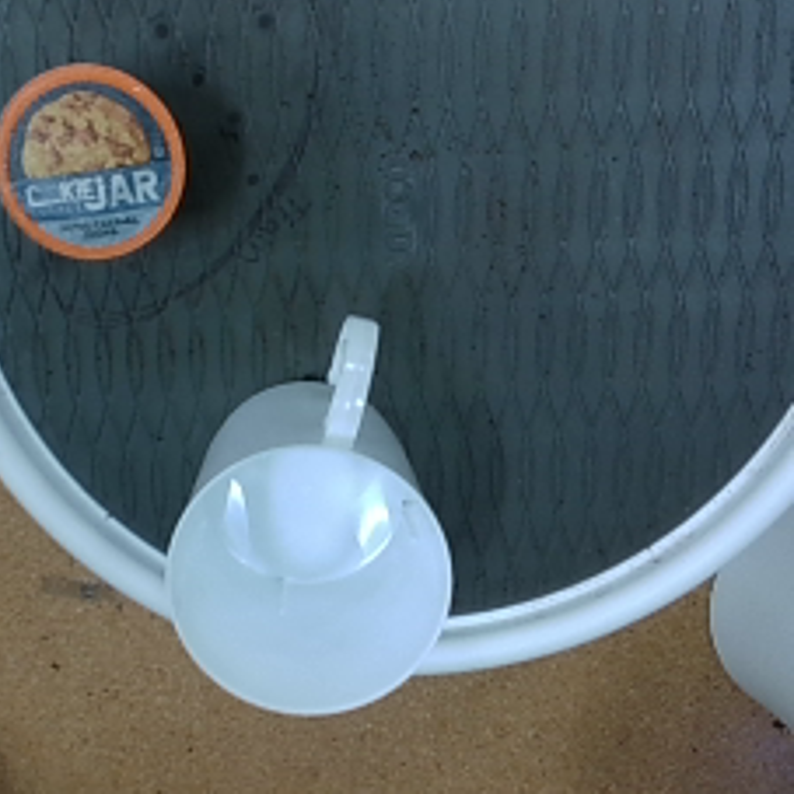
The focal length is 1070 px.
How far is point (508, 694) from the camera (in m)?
0.567
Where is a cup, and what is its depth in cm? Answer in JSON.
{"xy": [309, 568], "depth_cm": 34.1}
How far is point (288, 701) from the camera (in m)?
0.278
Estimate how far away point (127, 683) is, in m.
0.575
